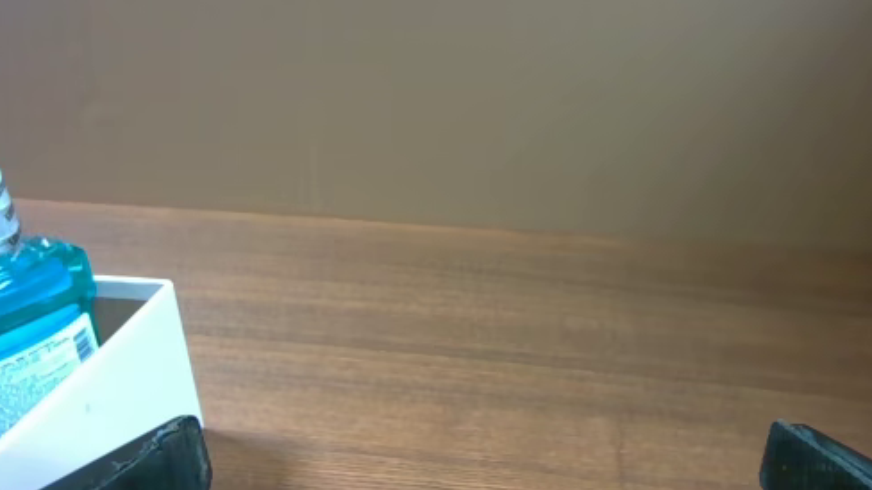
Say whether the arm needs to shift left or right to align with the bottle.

left

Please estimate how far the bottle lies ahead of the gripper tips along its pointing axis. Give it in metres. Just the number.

0.136

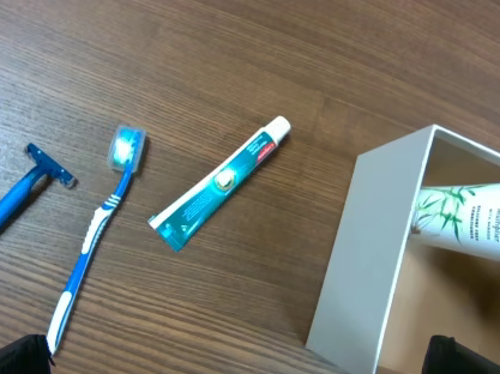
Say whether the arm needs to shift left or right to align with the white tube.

right

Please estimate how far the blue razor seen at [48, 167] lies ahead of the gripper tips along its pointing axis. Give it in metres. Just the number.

0.207

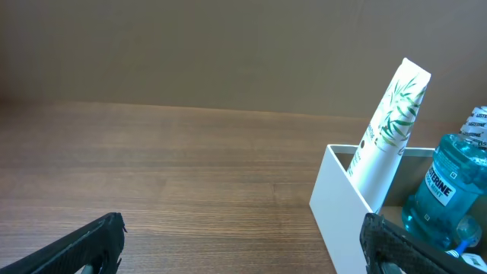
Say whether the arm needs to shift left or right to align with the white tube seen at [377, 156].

right

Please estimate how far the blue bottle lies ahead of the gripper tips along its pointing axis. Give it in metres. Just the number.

0.136

